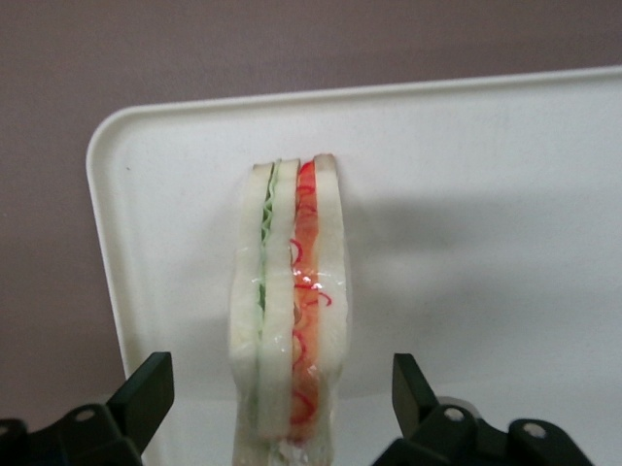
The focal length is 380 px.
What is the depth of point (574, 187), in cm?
21.0
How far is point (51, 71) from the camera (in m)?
0.209
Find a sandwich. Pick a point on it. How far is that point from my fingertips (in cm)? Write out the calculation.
Where the fingertips would meet: pixel (285, 358), depth ~ 16.3 cm
Sandwich: pixel (290, 310), depth ~ 14.4 cm
Ahead = object depth - fingertip depth = 14.4 - 16.3 = -1.9 cm
Right of the fingertips ~ 0.3 cm
Down from the fingertips ~ -2.5 cm
Straight-line distance = sqrt(ahead**2 + right**2 + down**2) = sqrt((-1.9)**2 + 0.3**2 + (-2.5)**2) = 3.2 cm
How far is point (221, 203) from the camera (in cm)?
21.8
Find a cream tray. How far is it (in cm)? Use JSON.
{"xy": [466, 214], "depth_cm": 21.5}
